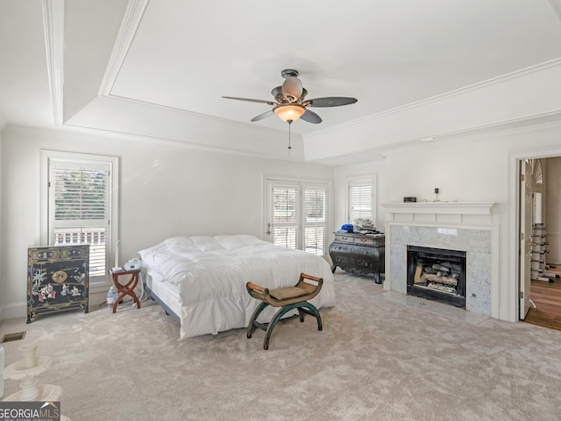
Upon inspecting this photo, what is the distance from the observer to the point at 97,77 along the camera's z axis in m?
3.22

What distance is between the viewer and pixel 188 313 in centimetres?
317

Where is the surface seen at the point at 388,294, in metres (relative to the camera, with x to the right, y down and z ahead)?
(1.80, 1.38, 5.14)

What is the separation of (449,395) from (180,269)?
107 inches

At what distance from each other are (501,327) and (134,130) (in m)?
5.50

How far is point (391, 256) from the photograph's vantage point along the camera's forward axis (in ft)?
17.6

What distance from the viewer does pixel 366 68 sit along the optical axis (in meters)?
3.20

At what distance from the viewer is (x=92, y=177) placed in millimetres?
4565

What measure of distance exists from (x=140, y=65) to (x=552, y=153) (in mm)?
4717

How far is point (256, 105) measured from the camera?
432cm

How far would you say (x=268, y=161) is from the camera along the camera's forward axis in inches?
250

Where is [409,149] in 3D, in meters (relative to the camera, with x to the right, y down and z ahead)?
(2.13, -1.00, 5.11)

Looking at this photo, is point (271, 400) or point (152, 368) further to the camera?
point (152, 368)

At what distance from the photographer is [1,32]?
186 centimetres

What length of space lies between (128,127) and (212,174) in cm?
164

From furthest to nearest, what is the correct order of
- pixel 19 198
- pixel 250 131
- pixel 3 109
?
pixel 250 131 > pixel 19 198 > pixel 3 109

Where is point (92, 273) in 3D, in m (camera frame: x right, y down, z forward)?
(-2.75, 0.92, 4.55)

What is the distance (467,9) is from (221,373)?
11.4 ft

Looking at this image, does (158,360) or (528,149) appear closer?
(158,360)

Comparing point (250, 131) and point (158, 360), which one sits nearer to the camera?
point (158, 360)

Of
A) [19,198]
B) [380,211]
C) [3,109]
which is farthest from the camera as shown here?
[380,211]

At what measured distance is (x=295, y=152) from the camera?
627 cm

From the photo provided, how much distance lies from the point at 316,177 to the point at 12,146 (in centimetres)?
531
